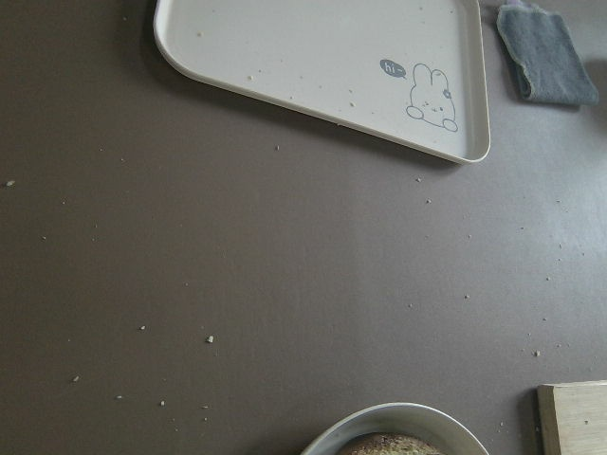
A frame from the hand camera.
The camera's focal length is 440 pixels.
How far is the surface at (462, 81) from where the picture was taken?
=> 43.8 cm
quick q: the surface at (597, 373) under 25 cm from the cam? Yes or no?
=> no
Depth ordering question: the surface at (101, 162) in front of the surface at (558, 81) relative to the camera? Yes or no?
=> yes
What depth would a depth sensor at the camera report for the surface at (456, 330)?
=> 35.8 cm
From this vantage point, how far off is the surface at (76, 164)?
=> 26.1 cm
